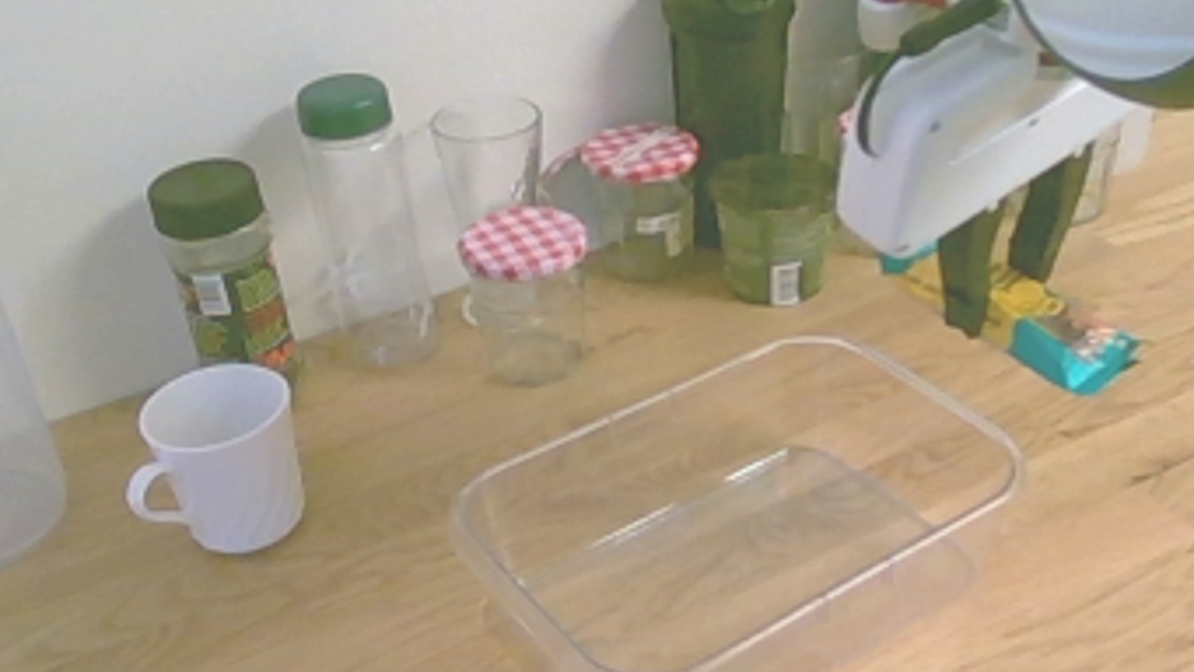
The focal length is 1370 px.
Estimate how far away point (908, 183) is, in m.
0.537
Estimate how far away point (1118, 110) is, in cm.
60.5
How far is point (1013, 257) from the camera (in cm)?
68.1
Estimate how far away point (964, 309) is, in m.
0.666
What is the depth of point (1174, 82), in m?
0.390
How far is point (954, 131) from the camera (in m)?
0.534
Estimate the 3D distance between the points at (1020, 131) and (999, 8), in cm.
6.0
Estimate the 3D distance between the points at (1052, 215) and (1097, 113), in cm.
6.0
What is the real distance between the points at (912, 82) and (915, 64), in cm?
0.7
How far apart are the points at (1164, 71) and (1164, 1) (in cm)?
2.3
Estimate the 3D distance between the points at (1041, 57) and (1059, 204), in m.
0.113
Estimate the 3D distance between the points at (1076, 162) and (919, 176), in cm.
12.9
